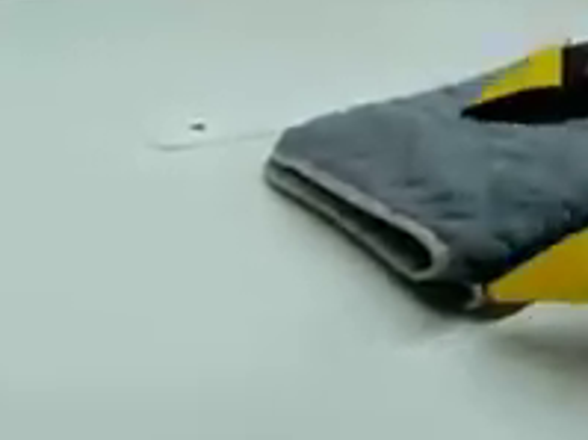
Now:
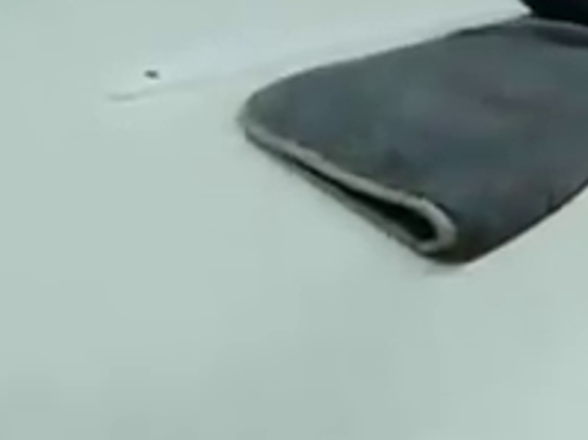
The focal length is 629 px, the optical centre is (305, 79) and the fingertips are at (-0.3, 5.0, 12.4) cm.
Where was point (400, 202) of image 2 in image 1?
[403, 228]
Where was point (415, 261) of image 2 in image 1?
[421, 308]
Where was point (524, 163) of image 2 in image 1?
[533, 200]
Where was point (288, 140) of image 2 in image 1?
[309, 190]
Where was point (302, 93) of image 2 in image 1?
[325, 132]
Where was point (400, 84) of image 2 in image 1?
[419, 124]
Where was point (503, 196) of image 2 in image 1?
[509, 229]
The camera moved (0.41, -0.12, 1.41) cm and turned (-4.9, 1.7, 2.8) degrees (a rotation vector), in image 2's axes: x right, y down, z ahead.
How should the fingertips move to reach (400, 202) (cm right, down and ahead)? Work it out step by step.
In image 1: (403, 228)
Lens distortion: too large to triangulate
Depth: about 23.7 cm
Right of the camera: about 3.7 cm
Down from the camera: about 4.8 cm
From the fingertips = (right, down, depth) - fingertips = (3.7, 4.8, 23.7) - (-0.3, 5.0, 12.4) = (4.0, -0.2, 11.3) cm
Is that point where the fingertips would close? no
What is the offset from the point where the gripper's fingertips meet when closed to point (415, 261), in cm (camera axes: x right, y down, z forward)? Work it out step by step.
In image 1: (421, 308)
Lens distortion: too large to triangulate
Depth: about 21.3 cm
Right of the camera: about 3.9 cm
Down from the camera: about 6.4 cm
From the fingertips = (right, down, depth) - fingertips = (3.9, 6.4, 21.3) - (-0.3, 5.0, 12.4) = (4.2, 1.4, 8.9) cm
Is that point where the fingertips would close? no
